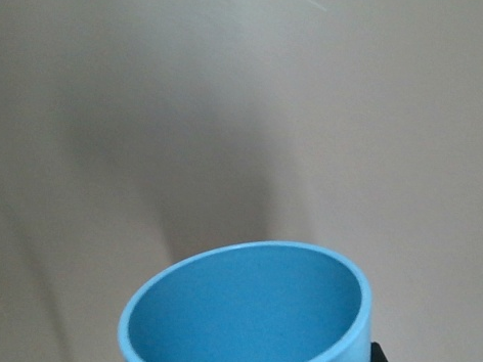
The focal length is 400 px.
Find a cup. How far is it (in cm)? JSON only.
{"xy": [244, 342], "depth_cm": 16.3}
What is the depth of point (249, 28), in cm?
27.6
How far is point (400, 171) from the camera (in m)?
0.285
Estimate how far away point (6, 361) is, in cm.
26.0
